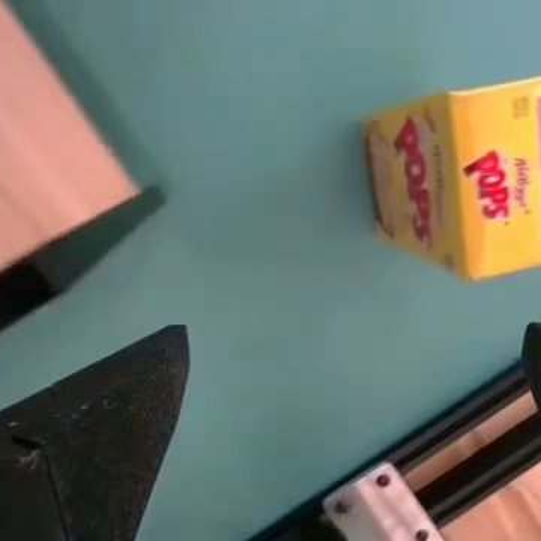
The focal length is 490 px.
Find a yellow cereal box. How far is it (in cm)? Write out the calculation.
Position in the image: (475, 181)
Edge pixels: (457, 91), (488, 276)
Span in the image = √((488 - 457)² + (276 - 91)²) = 188 px
True span ≈ 6.7 cm
Depth = focal length · true span / span in the image = 490 · 6.7 / 188 = 17.5 cm
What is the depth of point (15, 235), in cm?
22.4
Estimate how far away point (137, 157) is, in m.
0.270
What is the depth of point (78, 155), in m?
0.222
